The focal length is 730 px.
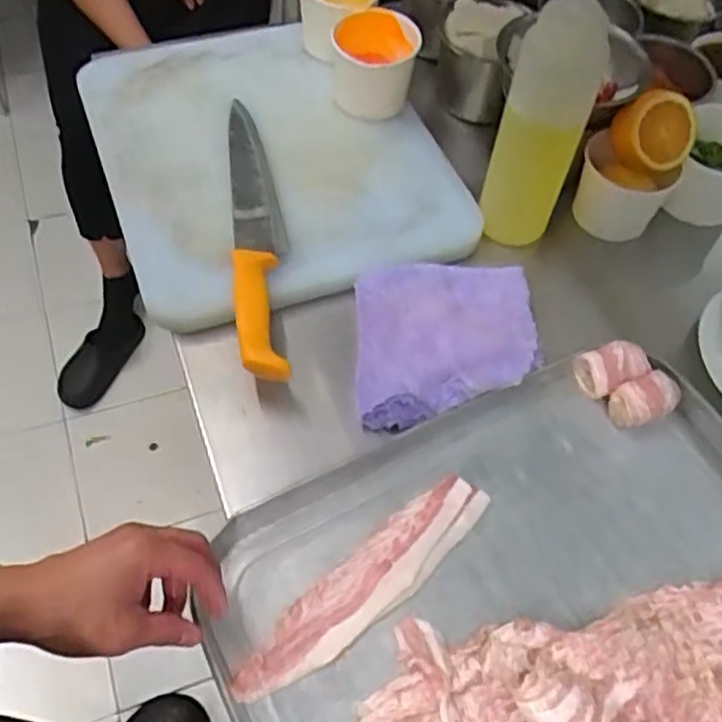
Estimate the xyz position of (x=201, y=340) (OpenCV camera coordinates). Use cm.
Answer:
(-14.5, -1.9, 66.3)

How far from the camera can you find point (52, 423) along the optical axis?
1501 mm

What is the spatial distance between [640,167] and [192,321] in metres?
0.447

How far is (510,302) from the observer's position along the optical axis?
2.218ft

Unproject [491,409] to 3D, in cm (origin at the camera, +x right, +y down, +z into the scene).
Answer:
(11.1, 4.1, 61.9)

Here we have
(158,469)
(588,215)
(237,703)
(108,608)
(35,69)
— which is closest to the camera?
(108,608)

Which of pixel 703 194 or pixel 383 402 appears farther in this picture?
pixel 703 194

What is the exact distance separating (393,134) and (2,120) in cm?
154.3

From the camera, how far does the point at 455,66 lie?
85.7 cm

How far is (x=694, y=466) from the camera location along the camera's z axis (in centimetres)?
61.9

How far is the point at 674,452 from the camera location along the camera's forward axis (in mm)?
627

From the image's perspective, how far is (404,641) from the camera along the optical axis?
51.9cm

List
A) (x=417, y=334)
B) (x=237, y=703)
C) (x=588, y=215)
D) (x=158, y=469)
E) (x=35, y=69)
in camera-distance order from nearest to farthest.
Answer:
1. (x=237, y=703)
2. (x=417, y=334)
3. (x=588, y=215)
4. (x=158, y=469)
5. (x=35, y=69)

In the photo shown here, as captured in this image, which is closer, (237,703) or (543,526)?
(237,703)

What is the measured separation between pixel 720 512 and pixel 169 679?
3.190 feet

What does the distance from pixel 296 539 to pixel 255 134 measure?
420 millimetres

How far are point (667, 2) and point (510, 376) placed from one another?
0.580 m

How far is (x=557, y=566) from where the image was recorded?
0.563 metres

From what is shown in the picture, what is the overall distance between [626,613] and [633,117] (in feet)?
1.477

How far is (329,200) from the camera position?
72.1cm

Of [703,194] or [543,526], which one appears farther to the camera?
[703,194]

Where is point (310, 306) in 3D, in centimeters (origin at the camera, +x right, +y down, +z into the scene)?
(-4.8, -5.1, 68.8)

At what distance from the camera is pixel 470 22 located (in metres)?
0.800
